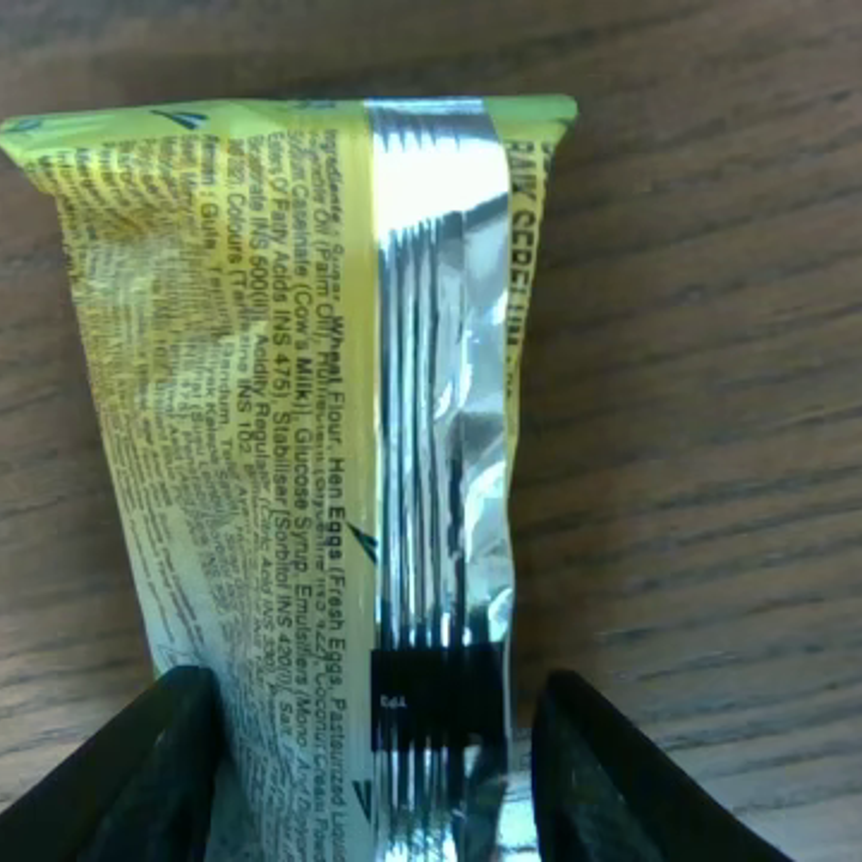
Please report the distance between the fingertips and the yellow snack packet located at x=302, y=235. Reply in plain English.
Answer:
From the fingertips, the distance to the yellow snack packet located at x=302, y=235 comes to 57 millimetres.
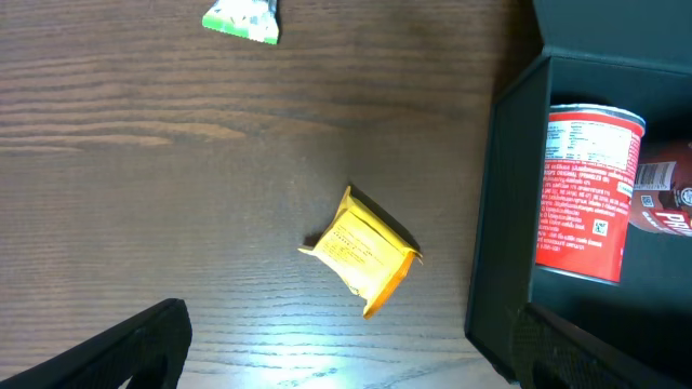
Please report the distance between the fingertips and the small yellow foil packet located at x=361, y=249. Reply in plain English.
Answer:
From the fingertips, the distance to the small yellow foil packet located at x=361, y=249 comes to 147 millimetres.
